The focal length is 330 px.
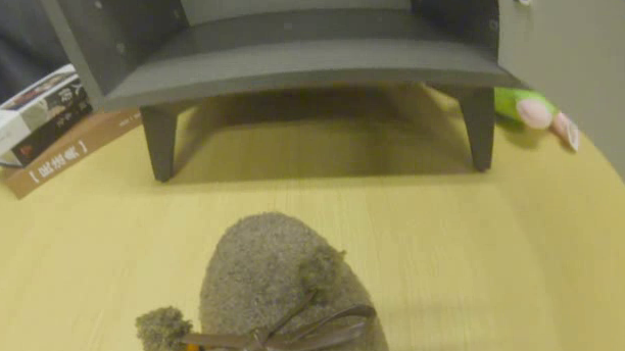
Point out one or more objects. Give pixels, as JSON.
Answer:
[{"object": "pale wooden floor", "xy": [519, 295]}, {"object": "small pompom", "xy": [161, 332]}, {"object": "thin ribbon bow", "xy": [254, 342]}]

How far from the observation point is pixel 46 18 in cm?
50.0

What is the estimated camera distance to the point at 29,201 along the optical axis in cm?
33.9

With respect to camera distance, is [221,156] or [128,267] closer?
[128,267]

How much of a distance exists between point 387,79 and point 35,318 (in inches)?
14.65

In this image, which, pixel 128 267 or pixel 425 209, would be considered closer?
pixel 128 267

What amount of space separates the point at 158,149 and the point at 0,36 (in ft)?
2.337

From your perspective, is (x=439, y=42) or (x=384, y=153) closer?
(x=439, y=42)

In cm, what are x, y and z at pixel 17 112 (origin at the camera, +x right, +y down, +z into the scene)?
(-37.4, -11.6, 31.0)

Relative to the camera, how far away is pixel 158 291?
0.741ft

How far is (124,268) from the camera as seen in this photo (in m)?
0.245

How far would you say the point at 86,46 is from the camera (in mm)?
213

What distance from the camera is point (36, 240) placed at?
0.273 meters

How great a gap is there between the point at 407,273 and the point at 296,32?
0.291 meters

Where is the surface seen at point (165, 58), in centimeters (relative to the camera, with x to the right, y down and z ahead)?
(-14.4, -14.8, 31.2)

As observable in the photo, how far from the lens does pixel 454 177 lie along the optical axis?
34.8 cm

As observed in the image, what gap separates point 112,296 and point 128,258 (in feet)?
0.154

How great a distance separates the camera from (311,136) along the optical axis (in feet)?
1.380
